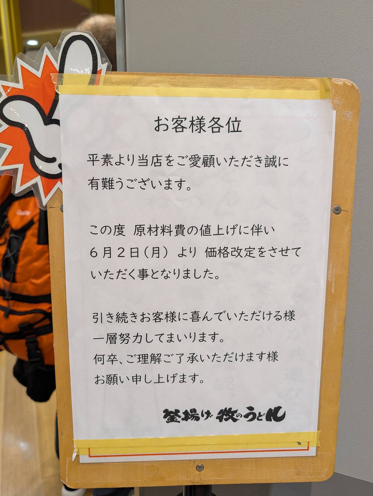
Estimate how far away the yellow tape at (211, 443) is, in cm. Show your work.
Endpoints: (76, 447), (318, 441)
True span ≈ 29.8 cm
Span in the image = sqrt((318 - 76)^2 + (447 - 441)^2) = 242 px
Focal length ≈ 340 px
Depth = focal length * true span / span in the image = 340 * 29.8 / 242 = 41.9 cm
